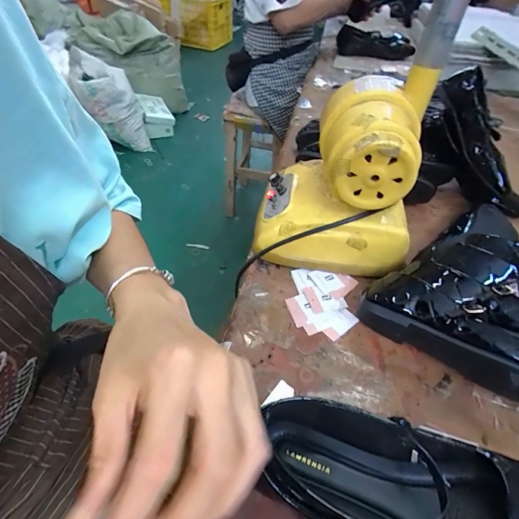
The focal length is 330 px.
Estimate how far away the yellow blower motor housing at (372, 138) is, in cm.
41.7
